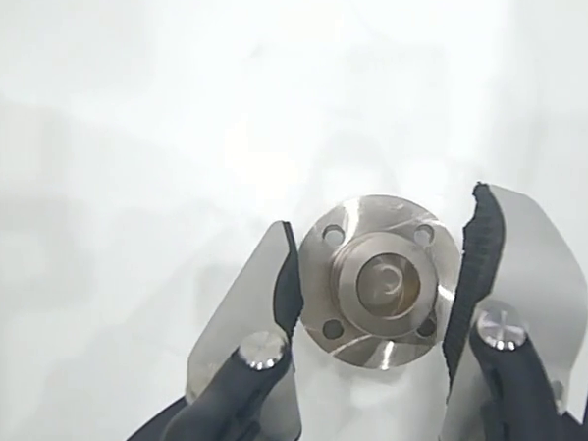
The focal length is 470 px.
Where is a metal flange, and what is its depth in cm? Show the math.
Pixel: (382, 318)
Endpoints: (380, 195), (380, 369)
Apparent span = 369 - 195 = 174 px
Actual span: about 5.0 cm
Distance from the camera = focal length * actual span / apparent span = 470 * 5.0 / 174 = 13.5 cm
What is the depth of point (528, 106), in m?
0.171
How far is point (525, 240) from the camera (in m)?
0.094
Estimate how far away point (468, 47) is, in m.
0.168
